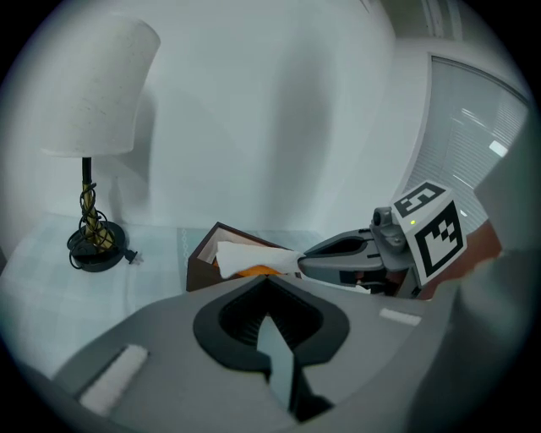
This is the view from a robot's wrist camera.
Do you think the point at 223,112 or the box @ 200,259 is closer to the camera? Closer: the box @ 200,259
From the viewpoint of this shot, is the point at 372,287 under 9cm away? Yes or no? No
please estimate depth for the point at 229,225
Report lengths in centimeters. I'd estimate 42.8cm.
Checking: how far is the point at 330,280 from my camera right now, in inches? Roughly 5.3in from the viewpoint.
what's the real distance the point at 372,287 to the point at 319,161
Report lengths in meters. roughly 0.495m
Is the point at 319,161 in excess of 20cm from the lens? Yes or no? Yes
